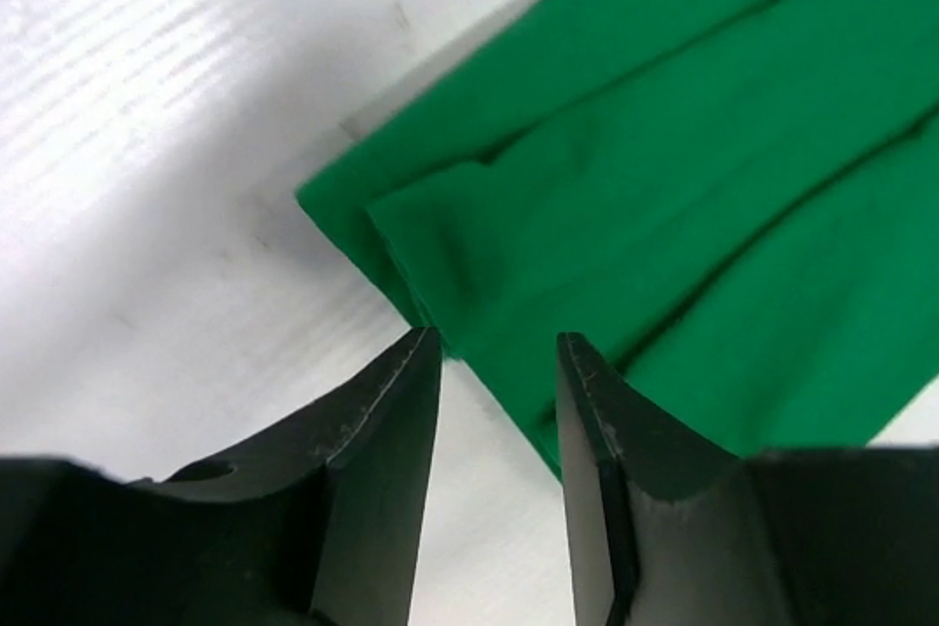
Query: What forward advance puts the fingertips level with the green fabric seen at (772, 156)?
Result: 7.9 centimeters.
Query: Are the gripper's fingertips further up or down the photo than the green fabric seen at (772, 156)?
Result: Down.
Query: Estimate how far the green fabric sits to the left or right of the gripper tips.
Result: 8.2 centimeters to the right.
